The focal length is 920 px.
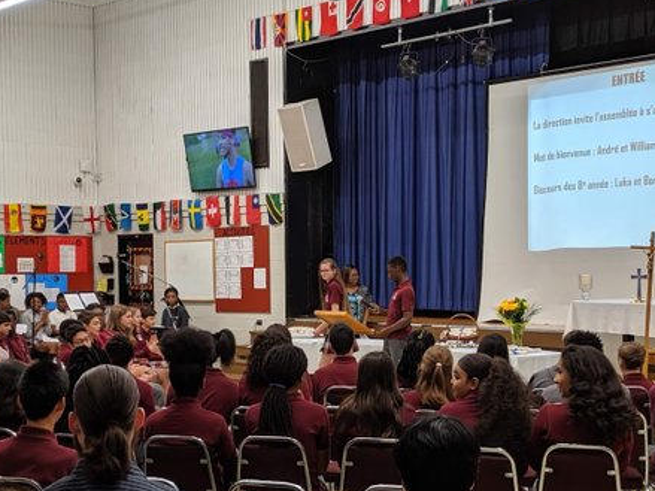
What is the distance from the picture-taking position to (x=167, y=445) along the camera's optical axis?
3849 mm

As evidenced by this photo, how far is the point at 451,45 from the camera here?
11.0m

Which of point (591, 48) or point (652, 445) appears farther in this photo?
point (591, 48)

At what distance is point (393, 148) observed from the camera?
11500 mm

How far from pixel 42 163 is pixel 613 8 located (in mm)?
8356

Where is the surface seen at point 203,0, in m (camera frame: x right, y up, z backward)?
(-1.70, 3.37, -12.75)

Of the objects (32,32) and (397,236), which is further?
(32,32)

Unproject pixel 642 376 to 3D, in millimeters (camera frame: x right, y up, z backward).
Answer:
(1813, -756, -5260)

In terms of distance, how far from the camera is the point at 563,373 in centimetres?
391

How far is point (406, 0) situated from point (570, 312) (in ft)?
13.2

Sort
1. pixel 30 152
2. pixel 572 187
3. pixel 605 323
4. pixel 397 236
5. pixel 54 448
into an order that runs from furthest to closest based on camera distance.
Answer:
pixel 30 152
pixel 397 236
pixel 572 187
pixel 605 323
pixel 54 448

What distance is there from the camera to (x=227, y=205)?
1236cm

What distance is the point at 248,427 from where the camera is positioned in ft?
14.3

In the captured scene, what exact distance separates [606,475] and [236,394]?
6.91 ft

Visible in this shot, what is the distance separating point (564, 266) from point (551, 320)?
59 centimetres

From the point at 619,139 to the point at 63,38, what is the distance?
341 inches

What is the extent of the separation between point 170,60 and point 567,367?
10327 mm

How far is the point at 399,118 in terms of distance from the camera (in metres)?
11.5

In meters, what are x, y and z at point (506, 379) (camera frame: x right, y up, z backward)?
(0.77, -0.58, -3.93)

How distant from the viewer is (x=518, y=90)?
1012cm

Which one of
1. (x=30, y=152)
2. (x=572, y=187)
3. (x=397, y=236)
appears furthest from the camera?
(x=30, y=152)

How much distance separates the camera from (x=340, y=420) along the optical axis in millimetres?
4166

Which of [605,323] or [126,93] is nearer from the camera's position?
[605,323]
